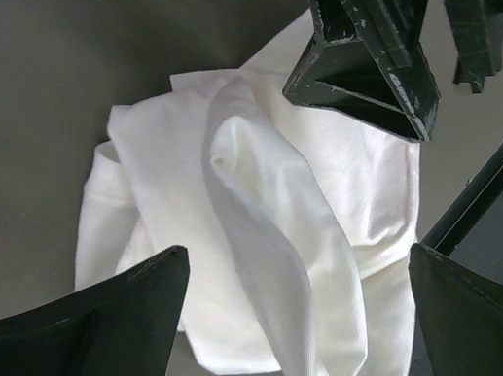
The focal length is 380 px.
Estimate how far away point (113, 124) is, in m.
0.20
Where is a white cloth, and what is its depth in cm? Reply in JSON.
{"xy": [288, 200], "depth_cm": 16.9}
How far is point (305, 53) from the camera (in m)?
0.16
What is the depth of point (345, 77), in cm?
15.9
